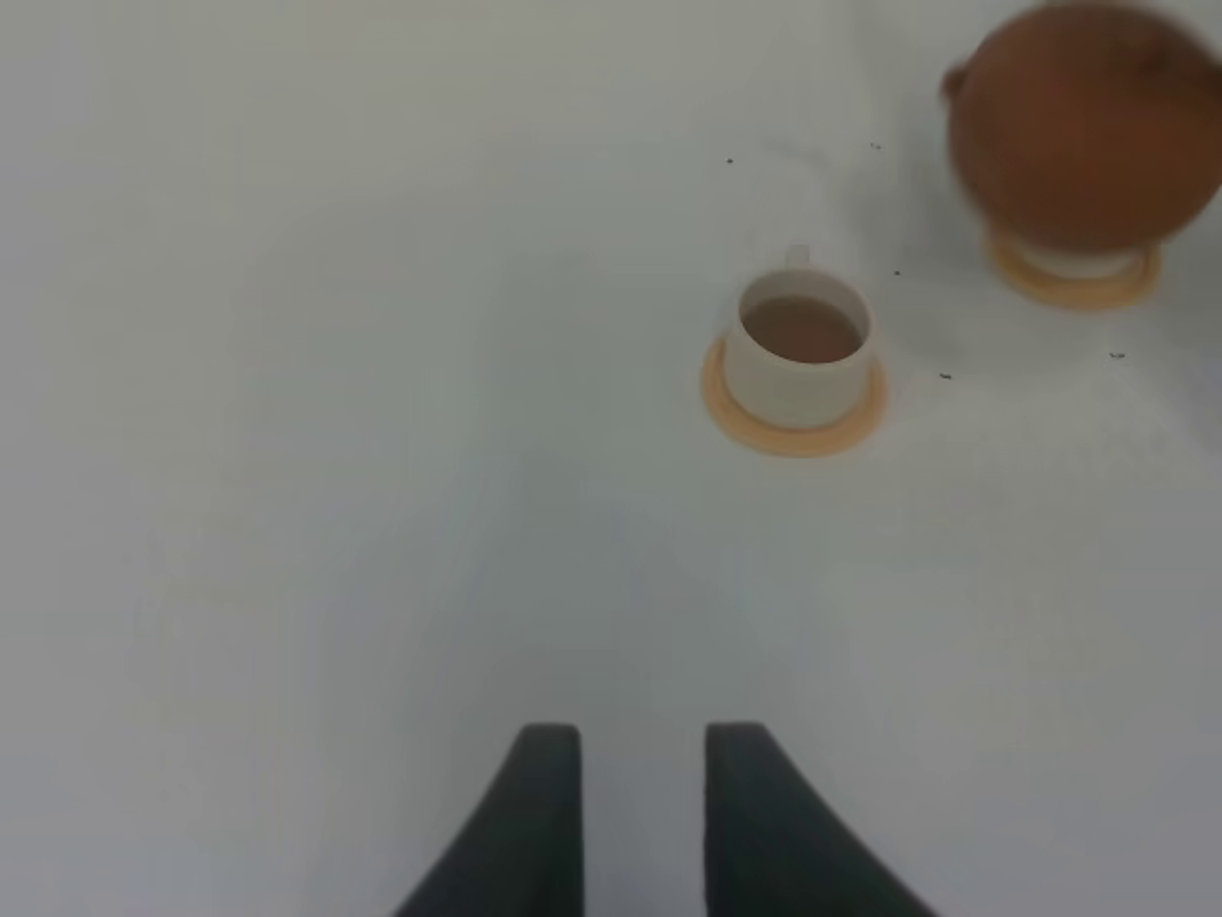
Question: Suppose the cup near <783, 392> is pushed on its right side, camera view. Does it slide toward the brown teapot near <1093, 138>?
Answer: No.

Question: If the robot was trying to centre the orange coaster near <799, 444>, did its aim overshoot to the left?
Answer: Yes.

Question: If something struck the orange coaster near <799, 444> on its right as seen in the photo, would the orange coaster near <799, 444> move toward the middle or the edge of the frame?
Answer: The middle.

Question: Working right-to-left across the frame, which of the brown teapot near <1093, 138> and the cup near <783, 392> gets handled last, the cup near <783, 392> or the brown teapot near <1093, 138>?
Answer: The cup.

